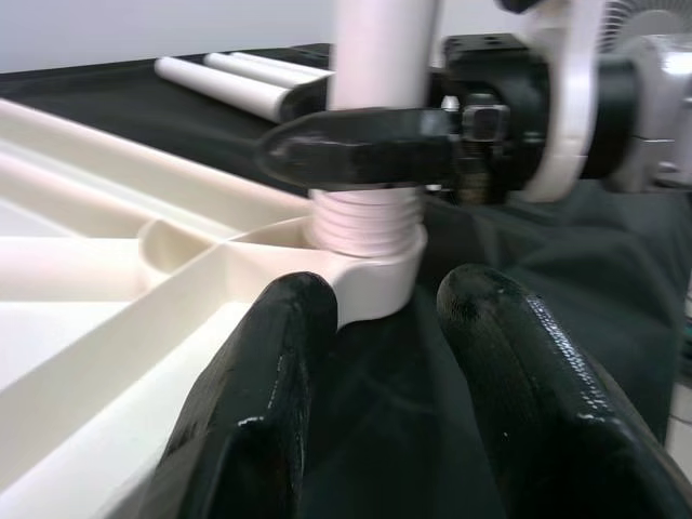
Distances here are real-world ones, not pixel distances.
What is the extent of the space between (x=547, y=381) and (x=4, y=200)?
1.098 ft

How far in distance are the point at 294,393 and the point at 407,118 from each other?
10.9 cm

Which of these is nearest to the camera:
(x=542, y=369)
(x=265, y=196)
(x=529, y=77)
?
(x=542, y=369)

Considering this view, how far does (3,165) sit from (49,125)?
0.038 metres

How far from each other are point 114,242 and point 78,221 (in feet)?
0.225

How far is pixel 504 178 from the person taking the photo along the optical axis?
0.528 feet

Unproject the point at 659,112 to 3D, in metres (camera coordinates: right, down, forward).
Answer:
(0.105, -0.049, 0.150)

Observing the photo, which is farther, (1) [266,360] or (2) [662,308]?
(2) [662,308]

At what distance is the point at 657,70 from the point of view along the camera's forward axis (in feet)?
0.481

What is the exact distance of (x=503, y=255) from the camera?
0.914 feet

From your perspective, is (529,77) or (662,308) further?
(662,308)

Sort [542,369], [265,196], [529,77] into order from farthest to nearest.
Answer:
1. [265,196]
2. [529,77]
3. [542,369]

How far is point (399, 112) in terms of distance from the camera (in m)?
0.148

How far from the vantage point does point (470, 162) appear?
153 mm

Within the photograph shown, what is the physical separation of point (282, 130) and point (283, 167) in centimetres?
1.3

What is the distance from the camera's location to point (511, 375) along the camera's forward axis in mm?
67

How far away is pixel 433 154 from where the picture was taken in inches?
5.89

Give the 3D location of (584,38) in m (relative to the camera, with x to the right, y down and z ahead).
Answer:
(0.073, -0.068, 0.138)

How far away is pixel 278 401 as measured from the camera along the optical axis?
0.060 meters

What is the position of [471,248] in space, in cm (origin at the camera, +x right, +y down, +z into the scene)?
(7.8, -0.5, 28.4)

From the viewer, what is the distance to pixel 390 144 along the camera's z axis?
0.147 m

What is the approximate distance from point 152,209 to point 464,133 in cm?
19.2
